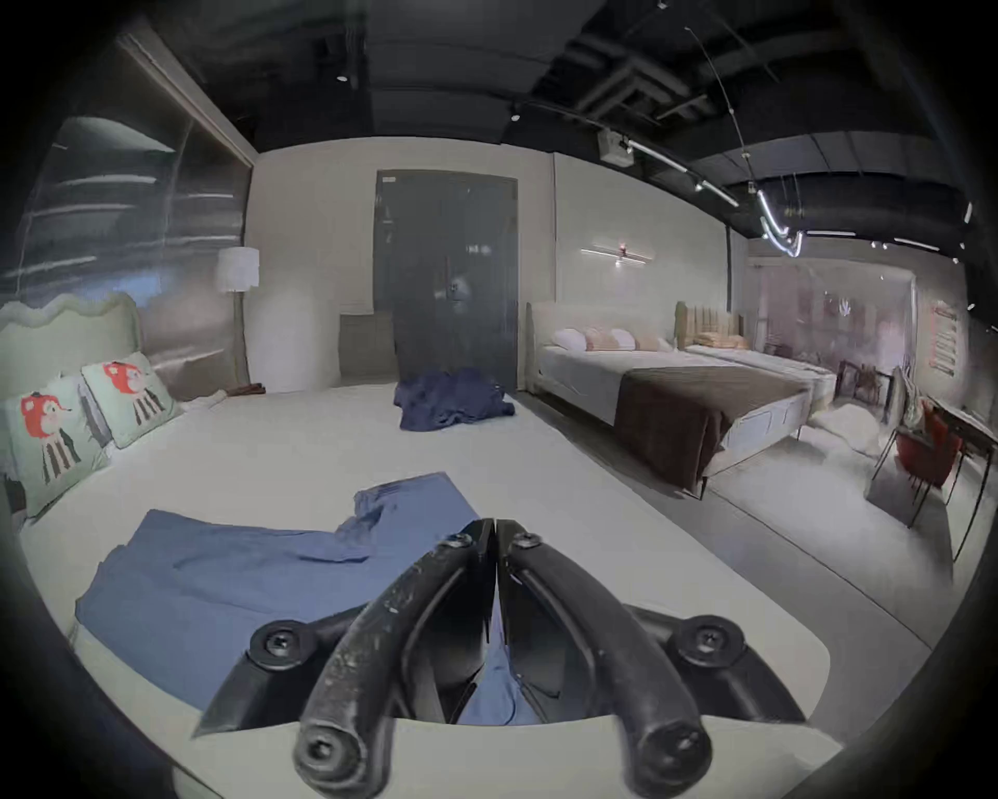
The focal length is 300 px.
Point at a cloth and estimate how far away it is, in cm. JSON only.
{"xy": [434, 400], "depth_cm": 89.2}
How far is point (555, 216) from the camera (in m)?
2.809
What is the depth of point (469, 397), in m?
0.908
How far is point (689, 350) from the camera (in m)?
3.481
